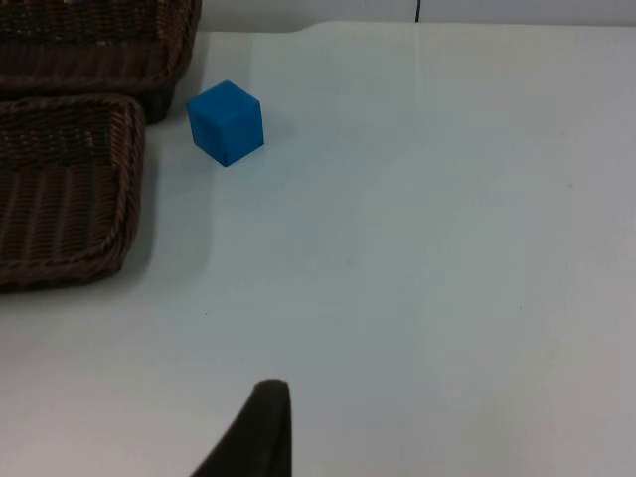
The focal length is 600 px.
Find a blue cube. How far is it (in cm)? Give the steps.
Location: (227, 122)
Edges: (207, 89), (246, 154)
Size in the image = sqrt((246 - 207)**2 + (154 - 89)**2) = 76 px
Physical size ~ 6.8 cm
Distance = focal length * physical size / size in the image = 600 * 6.8 / 76 = 53.7 cm
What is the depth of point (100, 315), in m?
0.464
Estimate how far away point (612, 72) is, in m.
0.662
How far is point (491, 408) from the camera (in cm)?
41.1
